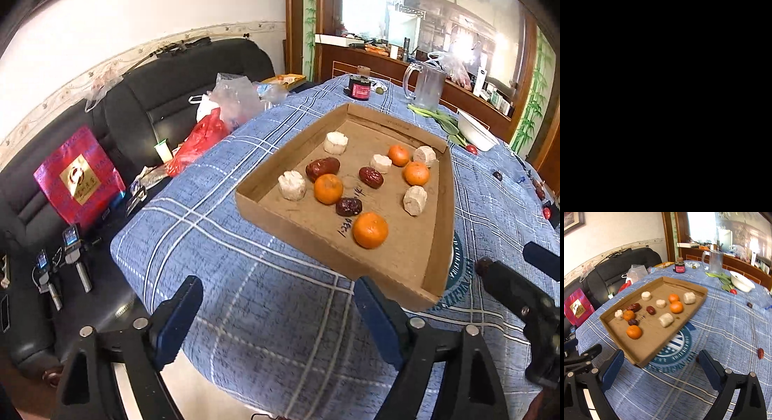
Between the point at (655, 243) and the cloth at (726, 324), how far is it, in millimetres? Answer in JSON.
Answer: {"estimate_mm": 1697}
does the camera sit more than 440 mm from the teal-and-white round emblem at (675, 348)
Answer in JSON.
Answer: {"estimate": false}
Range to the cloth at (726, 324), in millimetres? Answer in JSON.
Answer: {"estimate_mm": 242}
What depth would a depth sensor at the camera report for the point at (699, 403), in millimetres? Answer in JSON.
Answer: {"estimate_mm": 115}
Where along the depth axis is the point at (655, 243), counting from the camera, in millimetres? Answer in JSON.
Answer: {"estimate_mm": 1316}
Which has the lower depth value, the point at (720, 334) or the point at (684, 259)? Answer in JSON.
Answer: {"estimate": "point at (720, 334)"}
